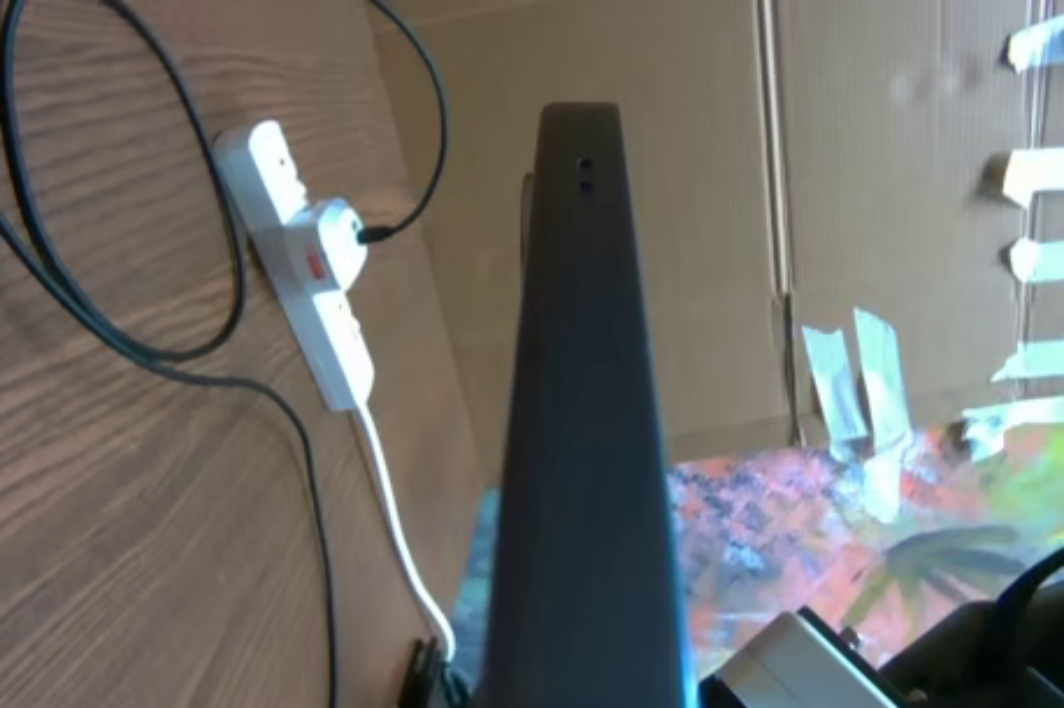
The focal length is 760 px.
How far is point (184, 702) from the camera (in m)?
0.349
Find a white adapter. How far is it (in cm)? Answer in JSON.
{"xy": [305, 233], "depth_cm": 47.4}
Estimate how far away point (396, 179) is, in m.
0.856
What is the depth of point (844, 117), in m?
0.885
